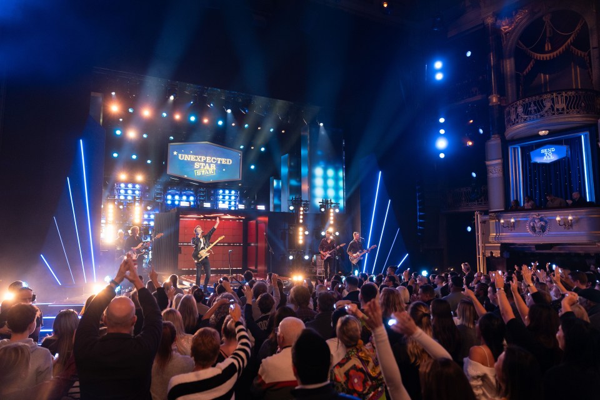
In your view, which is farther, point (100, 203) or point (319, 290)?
point (100, 203)

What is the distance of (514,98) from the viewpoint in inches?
564

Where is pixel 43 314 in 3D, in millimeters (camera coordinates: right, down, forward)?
(-4499, 2000, 6770)

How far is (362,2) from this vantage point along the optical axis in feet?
45.9

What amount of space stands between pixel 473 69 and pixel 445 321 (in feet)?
50.5

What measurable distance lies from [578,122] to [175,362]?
47.3 ft

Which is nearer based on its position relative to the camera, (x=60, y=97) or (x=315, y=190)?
(x=60, y=97)

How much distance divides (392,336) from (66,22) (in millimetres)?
7803

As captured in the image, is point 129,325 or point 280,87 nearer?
point 129,325

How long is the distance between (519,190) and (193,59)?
12.1 metres

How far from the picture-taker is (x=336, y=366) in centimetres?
228

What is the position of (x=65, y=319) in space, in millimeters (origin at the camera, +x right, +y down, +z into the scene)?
(-1796, 911, 2955)

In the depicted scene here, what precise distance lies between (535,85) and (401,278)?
1047cm

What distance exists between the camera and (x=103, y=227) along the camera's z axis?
1883cm

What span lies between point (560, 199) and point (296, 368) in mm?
13939

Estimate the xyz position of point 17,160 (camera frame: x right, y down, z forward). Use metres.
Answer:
(-4.72, -0.66, 6.46)

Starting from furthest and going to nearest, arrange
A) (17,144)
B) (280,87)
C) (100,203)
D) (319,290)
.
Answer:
(280,87)
(100,203)
(17,144)
(319,290)

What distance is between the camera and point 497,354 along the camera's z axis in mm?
2521

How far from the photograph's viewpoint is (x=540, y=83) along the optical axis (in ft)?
48.7

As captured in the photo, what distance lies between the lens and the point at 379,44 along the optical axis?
13539 mm

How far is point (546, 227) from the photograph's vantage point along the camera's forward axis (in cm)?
1266

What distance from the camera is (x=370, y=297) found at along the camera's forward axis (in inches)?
147

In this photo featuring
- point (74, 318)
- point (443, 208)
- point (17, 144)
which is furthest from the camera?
point (443, 208)
